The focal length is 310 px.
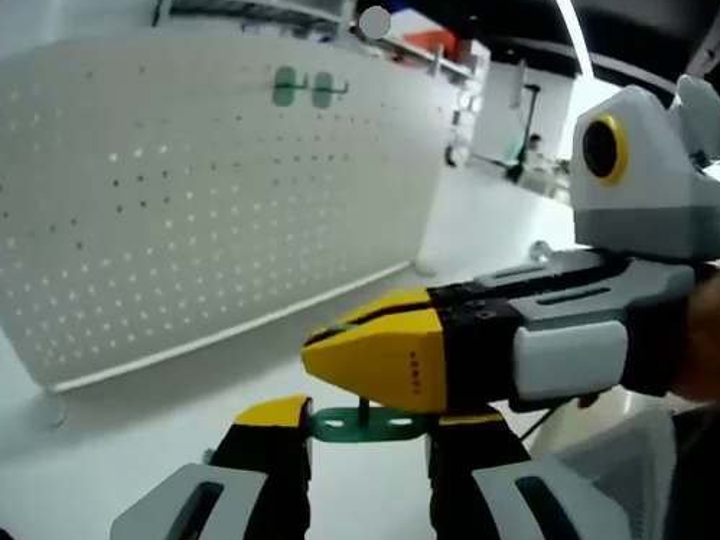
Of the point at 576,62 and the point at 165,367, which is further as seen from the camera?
the point at 576,62

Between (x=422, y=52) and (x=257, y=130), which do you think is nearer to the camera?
(x=257, y=130)

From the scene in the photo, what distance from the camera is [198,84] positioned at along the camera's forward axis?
0.712ft

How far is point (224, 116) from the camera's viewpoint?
0.25 meters

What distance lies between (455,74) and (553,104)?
203.4cm

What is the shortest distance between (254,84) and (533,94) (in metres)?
2.17

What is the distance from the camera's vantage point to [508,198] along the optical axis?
134.8 cm

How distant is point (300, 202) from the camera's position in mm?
375

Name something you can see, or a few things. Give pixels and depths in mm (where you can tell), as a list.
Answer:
- perforated mounting plate (185, 202): 271 mm
- green hook assembly (368, 422): 98 mm
- table (113, 462)

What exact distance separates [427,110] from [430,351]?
0.48 meters

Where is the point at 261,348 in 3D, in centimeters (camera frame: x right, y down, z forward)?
(-13.0, 10.6, 38.5)

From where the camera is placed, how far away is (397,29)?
2922mm

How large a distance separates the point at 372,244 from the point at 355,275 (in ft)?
0.20

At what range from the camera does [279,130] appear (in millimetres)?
303

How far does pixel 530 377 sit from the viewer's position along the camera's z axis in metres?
0.07

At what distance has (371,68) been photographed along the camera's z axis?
33.6 centimetres

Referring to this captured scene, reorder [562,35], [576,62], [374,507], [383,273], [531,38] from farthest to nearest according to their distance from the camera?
[576,62]
[531,38]
[562,35]
[383,273]
[374,507]

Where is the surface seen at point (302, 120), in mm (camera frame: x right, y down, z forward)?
(-66, -169, 316)
